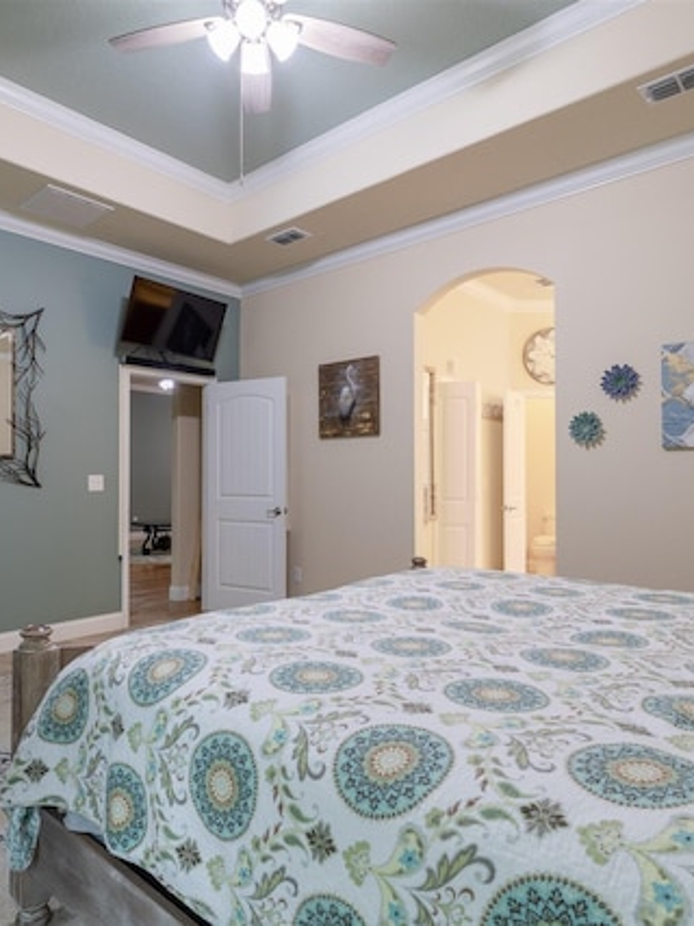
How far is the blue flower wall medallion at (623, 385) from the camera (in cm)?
326.9
